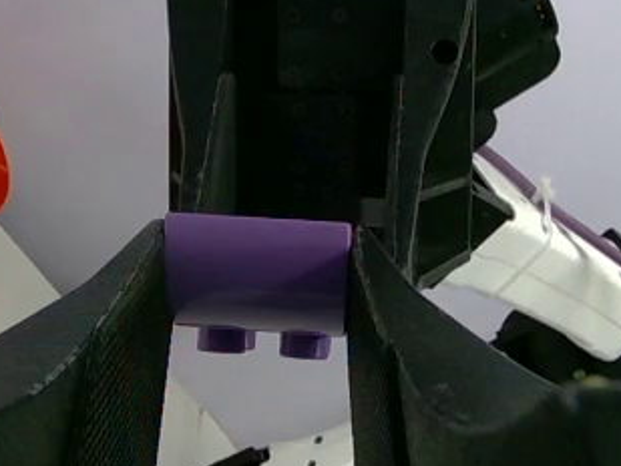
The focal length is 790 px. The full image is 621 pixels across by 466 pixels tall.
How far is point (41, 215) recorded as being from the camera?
2.554ft

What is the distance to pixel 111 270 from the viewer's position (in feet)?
0.385

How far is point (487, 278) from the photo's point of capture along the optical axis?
0.425 meters

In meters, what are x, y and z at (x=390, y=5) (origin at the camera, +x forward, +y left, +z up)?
(0.236, -0.025, 0.070)

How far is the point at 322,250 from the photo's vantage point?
0.428 feet

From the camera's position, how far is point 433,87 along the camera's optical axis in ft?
0.697

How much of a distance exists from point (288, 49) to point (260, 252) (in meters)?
0.126

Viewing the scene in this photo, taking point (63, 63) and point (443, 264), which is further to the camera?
point (63, 63)

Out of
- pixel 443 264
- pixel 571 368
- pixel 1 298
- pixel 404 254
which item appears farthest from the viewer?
pixel 1 298

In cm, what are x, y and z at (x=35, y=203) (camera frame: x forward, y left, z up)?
(77.1, 27.2, 2.9)

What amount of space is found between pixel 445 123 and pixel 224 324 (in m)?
0.122

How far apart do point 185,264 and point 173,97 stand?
0.104 meters

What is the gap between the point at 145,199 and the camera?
2.578ft

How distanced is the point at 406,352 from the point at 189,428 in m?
0.815

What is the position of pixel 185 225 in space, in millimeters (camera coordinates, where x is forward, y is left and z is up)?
(133, 21, 1)

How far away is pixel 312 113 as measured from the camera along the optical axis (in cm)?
24.6

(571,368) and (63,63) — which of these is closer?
(571,368)

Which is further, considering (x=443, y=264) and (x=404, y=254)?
(x=443, y=264)

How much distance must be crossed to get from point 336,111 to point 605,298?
0.964 ft

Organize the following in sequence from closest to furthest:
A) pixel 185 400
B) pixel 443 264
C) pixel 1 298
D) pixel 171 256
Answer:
pixel 171 256, pixel 443 264, pixel 1 298, pixel 185 400

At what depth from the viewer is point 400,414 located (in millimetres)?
66

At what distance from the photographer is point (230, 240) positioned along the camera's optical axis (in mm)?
132

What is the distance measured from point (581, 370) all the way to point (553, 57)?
0.278 m
